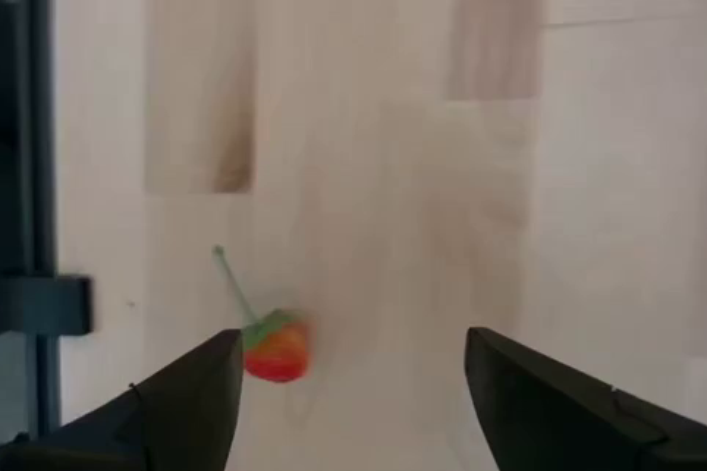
Question: What's the horizontal offset of the green stem @ column 233, row 282 from the tool tip in this view? Tell me briefly.
Answer: That's 38 millimeters left.

Question: What is the remaining forward travel for the fingers to reach the green stem @ column 233, row 282? Tell me briefly.
Answer: Around 72 millimeters to go.

